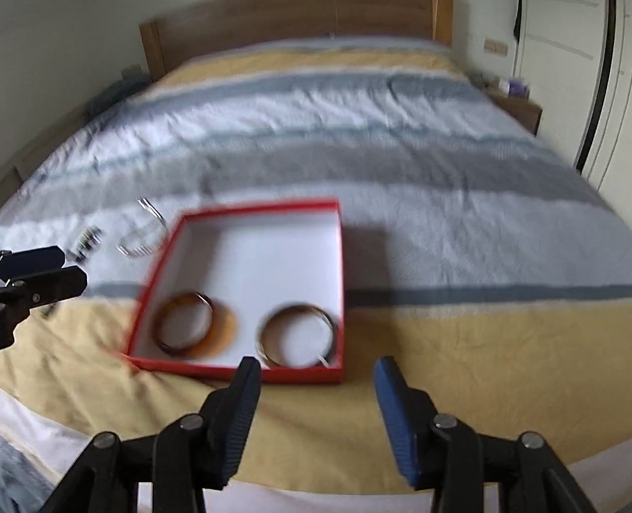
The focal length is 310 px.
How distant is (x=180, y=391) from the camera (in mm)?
233

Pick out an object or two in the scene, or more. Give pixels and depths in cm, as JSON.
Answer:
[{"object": "bed", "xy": [422, 158], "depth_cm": 49.1}]

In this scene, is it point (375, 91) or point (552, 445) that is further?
point (375, 91)

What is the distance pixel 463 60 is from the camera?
1.460 m

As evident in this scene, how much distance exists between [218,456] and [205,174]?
0.516 metres

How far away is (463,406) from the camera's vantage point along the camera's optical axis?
210 mm

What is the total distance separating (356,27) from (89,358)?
1846mm

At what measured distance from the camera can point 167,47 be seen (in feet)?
4.709

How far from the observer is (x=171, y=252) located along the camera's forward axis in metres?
0.344

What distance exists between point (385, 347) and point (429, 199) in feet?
0.777

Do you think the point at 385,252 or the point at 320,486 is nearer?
the point at 320,486

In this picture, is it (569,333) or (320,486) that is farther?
(569,333)

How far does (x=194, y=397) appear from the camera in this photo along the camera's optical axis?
23.0 centimetres

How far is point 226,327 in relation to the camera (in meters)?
0.291

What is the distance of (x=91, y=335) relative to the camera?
279 mm

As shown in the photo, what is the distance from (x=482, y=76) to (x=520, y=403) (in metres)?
2.019

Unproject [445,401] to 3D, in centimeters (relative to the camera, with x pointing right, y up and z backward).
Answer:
(10.8, -11.8, -21.6)

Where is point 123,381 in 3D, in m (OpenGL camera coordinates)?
(-0.190, -0.118, -0.238)
